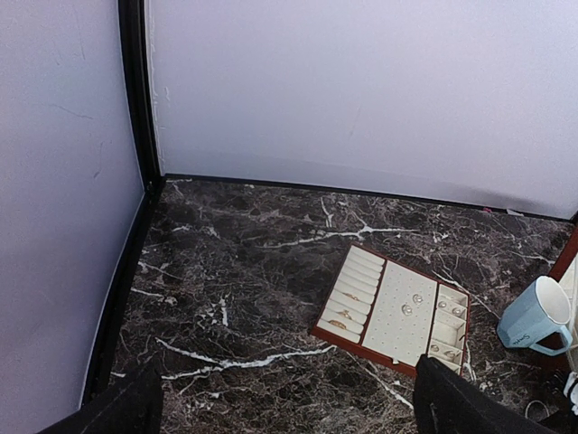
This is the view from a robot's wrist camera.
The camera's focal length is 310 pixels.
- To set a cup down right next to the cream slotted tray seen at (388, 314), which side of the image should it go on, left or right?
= right
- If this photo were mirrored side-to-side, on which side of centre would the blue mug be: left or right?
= left
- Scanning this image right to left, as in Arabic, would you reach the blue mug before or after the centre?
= before
